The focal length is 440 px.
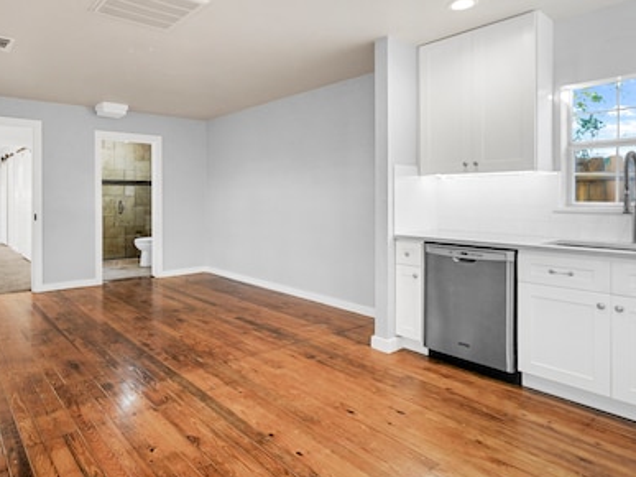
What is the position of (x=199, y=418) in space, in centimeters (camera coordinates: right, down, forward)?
(-67, 99, 242)

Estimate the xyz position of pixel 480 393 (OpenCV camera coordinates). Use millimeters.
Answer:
(970, 957, 3025)

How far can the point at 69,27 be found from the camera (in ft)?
9.68

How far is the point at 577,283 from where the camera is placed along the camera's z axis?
2913 millimetres

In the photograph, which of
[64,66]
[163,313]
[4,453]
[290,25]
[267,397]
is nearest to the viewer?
[4,453]

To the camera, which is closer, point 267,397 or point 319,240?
point 267,397

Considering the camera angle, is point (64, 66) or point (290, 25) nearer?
point (290, 25)

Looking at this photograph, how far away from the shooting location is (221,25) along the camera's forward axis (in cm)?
314

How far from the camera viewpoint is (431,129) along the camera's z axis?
372 centimetres

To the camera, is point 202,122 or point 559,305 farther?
point 202,122

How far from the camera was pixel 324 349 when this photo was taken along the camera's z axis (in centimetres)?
366

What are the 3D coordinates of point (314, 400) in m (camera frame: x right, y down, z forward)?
(-0.05, 0.97, 2.75)

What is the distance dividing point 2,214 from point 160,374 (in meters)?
10.2

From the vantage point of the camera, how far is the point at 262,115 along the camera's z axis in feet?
19.5

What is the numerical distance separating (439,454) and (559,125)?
2.47 meters

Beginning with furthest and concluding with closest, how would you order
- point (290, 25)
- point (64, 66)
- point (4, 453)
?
point (64, 66) → point (290, 25) → point (4, 453)

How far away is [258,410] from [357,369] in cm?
94

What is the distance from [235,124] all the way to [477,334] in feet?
14.7

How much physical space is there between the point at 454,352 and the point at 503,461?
1171 millimetres

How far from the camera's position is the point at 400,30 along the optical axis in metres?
3.44

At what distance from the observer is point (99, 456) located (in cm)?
199

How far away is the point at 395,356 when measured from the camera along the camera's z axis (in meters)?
3.64

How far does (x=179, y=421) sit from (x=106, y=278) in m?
4.66
